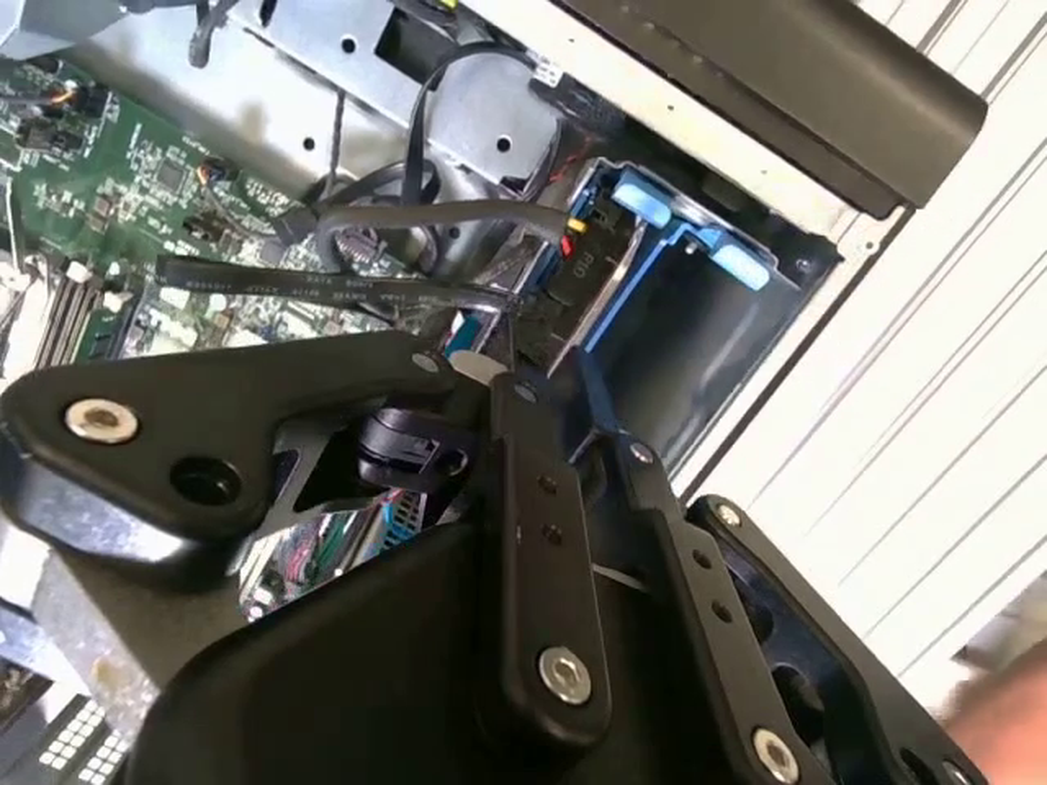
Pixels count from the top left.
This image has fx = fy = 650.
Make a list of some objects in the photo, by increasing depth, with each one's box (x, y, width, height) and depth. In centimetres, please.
1. black cable: [520, 119, 46, 82], 23.1 cm
2. black cable: [401, 43, 131, 163], 23.5 cm
3. green circuit board: [0, 59, 380, 298], 31.3 cm

